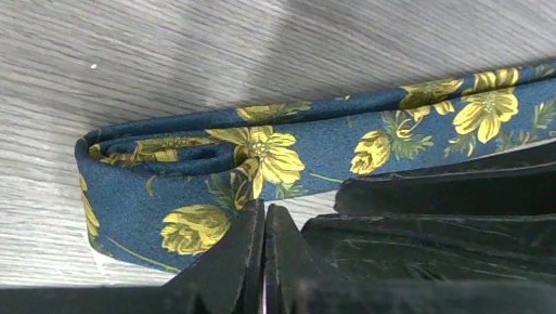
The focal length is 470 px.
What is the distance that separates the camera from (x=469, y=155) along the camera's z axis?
0.25 m

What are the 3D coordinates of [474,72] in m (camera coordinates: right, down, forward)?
(0.101, -0.044, 0.241)

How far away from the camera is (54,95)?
0.17 metres

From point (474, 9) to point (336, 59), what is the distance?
76mm

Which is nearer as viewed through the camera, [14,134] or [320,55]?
[14,134]

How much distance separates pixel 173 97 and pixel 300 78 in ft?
0.18

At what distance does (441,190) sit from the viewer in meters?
0.15

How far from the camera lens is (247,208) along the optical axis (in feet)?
0.45

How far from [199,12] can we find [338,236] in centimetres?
9.7

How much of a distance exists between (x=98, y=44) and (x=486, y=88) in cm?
18.7

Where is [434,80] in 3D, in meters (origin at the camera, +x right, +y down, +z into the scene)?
(0.077, -0.038, 0.232)

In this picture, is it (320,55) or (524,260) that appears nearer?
(524,260)

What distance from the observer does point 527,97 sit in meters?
0.25

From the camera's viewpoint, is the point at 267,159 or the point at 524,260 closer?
the point at 524,260

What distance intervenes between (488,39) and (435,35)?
0.113 ft

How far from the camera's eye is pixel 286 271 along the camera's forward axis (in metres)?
0.09

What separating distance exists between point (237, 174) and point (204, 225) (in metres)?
0.02

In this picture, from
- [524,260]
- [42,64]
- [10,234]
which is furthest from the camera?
[10,234]

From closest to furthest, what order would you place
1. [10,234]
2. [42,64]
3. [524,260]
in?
1. [524,260]
2. [42,64]
3. [10,234]

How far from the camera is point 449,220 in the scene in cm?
12.3

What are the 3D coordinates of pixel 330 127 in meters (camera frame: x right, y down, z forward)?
(0.022, -0.013, 0.204)

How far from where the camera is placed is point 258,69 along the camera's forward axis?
192mm

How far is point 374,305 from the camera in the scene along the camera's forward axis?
0.03 m
